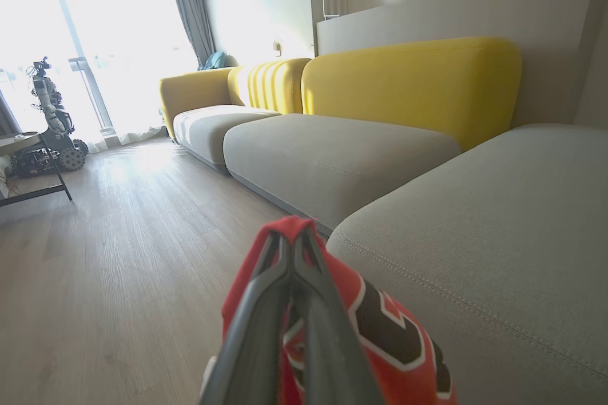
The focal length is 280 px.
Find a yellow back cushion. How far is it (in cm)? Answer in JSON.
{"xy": [438, 84], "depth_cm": 109.3}
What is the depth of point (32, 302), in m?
1.00
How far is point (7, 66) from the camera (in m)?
2.67
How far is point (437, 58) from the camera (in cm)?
108.0
